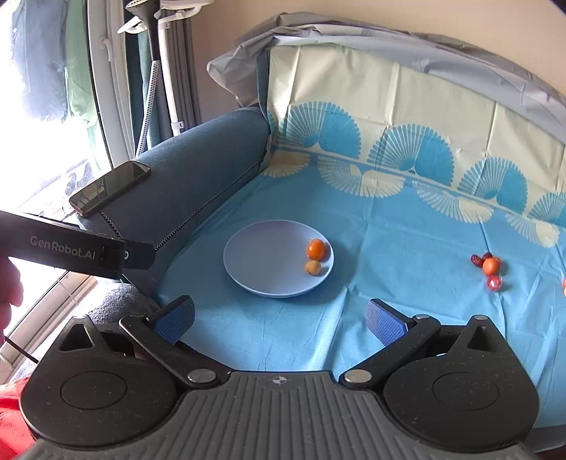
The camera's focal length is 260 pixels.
sensor-to-pinkish red fruit at pixel (494, 282) distance: 15.3 in
lens-to-blue cloth at pixel (407, 248) distance: 19.8 in
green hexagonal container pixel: no green hexagonal container visible
